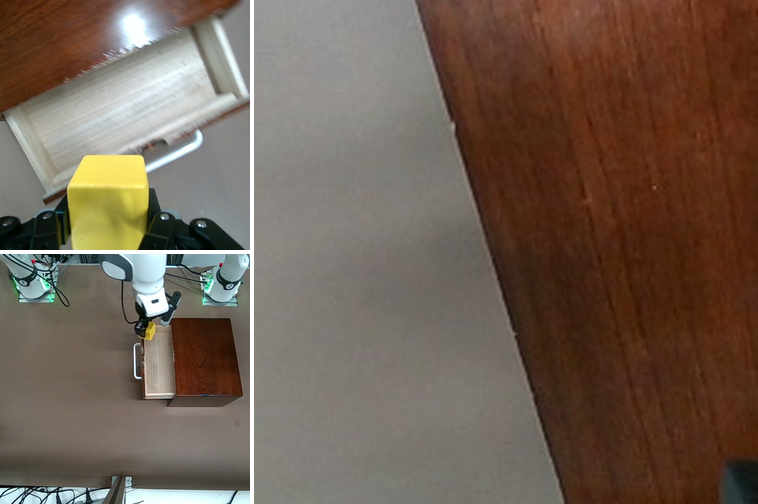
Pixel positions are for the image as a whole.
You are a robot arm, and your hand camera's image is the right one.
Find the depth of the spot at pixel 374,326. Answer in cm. 57 centimetres.
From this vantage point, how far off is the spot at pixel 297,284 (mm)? 563 millimetres.
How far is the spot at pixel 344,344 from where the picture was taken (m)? 0.58 metres.
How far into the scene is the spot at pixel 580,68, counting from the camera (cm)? 32 centimetres.
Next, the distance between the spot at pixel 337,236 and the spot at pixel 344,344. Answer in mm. 67 millimetres.
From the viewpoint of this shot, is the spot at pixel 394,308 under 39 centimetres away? No.
